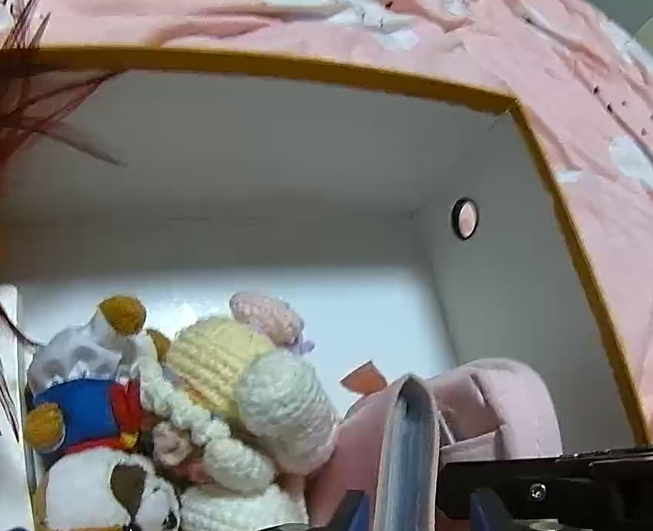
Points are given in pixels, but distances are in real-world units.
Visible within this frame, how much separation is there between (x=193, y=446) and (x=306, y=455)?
0.139ft

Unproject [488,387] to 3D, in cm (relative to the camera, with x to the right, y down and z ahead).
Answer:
(5.3, 4.0, 18.3)

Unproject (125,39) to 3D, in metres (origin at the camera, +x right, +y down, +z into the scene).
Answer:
(-0.143, -0.160, 0.365)

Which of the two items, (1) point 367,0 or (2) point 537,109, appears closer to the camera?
(1) point 367,0

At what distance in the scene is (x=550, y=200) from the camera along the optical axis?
0.254 metres

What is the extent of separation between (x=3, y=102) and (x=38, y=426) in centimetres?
12.3

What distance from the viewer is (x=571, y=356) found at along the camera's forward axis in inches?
9.47

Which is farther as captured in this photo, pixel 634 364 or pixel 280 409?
pixel 634 364

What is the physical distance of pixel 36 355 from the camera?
204 millimetres

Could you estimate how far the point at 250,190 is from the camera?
30.3cm

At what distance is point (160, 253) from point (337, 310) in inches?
3.88

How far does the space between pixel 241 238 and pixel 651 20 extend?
2614mm

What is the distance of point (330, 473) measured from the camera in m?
0.217

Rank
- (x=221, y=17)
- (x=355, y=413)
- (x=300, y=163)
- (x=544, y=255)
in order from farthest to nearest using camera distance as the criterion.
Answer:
(x=221, y=17) → (x=300, y=163) → (x=544, y=255) → (x=355, y=413)

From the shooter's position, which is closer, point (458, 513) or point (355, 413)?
point (458, 513)

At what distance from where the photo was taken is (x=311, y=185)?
0.311 m

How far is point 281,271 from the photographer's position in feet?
1.019

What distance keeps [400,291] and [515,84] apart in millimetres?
472

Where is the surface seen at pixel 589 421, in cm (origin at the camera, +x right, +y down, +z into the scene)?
(11.5, 6.7, 22.8)

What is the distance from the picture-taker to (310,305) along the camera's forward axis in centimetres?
30.5

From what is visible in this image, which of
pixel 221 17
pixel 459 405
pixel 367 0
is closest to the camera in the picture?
pixel 459 405

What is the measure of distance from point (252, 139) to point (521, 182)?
0.131 m

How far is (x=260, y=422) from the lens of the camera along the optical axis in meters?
0.188
